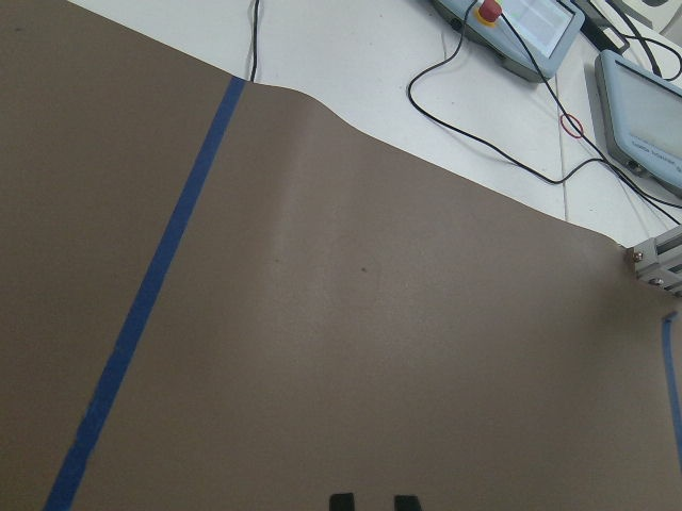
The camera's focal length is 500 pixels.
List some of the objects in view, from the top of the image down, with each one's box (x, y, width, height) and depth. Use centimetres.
blue tape strip: [44, 77, 201, 434], 22.0 cm
aluminum profile bracket: [631, 226, 51, 71], 41.5 cm
blue tape strip: [662, 312, 20, 160], 42.7 cm

